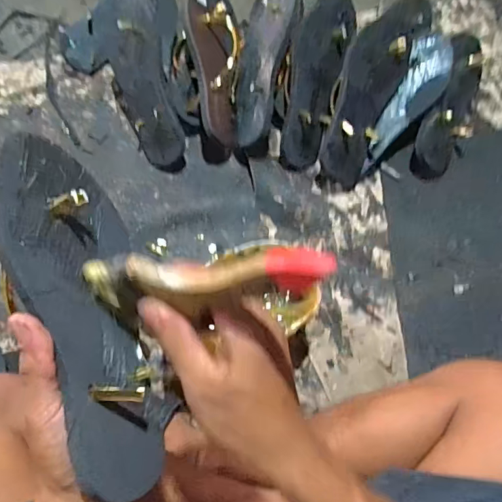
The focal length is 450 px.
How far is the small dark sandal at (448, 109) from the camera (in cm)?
68.6
